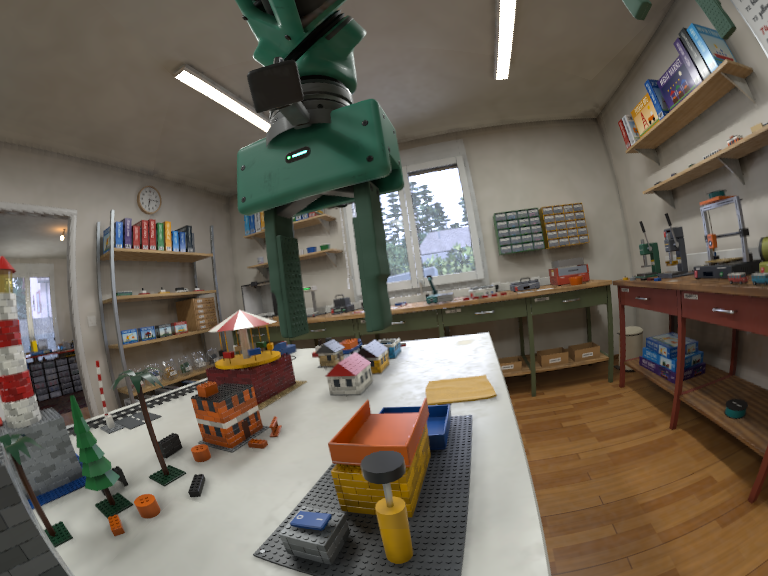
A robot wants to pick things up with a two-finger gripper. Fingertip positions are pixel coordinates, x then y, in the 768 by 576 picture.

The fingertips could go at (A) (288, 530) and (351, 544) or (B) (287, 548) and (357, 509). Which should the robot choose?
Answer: A

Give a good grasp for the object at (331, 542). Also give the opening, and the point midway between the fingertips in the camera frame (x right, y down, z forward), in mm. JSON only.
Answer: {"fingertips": [[311, 566], [350, 518]], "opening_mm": 75, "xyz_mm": [-48, 235, 214]}

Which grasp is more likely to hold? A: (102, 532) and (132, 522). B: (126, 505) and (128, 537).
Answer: A

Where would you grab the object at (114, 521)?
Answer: [[105, 531], [129, 523]]

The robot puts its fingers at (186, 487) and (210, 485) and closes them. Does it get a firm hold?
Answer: Yes

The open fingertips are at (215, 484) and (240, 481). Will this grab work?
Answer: No

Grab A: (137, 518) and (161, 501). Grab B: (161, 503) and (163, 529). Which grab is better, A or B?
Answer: A

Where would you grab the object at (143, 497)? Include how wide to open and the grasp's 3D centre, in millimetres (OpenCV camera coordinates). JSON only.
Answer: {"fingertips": [[132, 515], [165, 503]], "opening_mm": 52, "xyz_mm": [-294, 277, 231]}

